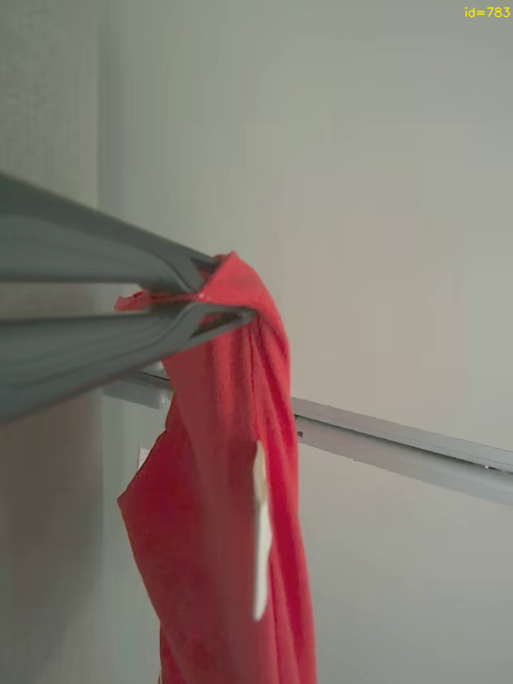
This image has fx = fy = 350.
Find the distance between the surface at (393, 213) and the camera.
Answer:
39.6 centimeters
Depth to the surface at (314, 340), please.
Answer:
47.0 centimeters
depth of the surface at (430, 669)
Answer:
49.8 centimeters
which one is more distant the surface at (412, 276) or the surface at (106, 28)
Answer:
the surface at (106, 28)
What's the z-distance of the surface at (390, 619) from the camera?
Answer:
51.1 centimeters
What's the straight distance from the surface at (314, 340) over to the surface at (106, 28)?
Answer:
57.0 centimeters
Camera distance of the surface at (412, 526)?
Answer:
47.5 centimeters
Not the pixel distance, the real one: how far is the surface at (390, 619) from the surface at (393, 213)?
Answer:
55.1 centimeters
